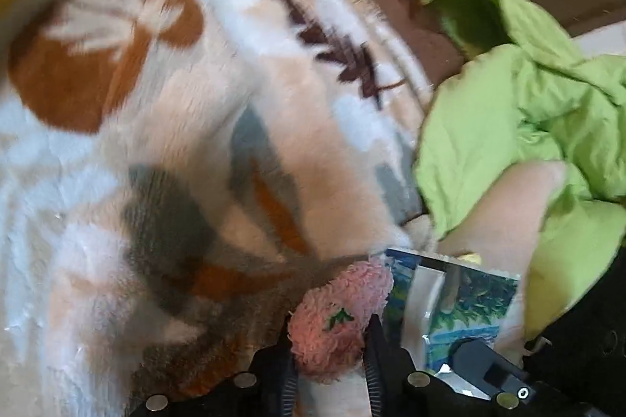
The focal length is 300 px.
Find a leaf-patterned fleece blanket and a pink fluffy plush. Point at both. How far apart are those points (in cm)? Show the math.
Leaf-patterned fleece blanket: pixel (194, 139), depth ≈ 9.5 cm
Pink fluffy plush: pixel (327, 323), depth ≈ 9.6 cm
Difference across the image ≈ 8.1 cm
Depth difference = 9.6 − 9.5 = 0.1 cm
Total distance = √(difference across the image² + depth difference²) = √(8.1² + 0.1²) = 8.1 cm
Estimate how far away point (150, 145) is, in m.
0.085
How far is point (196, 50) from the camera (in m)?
0.099
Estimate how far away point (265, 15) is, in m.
0.137
